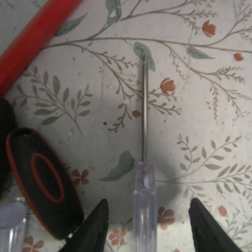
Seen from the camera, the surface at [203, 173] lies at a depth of 10cm.
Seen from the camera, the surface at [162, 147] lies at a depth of 10cm.
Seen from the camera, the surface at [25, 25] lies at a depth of 11cm.
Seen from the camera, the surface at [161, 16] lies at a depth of 10cm.
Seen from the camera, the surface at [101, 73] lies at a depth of 11cm.
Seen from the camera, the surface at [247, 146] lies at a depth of 10cm.
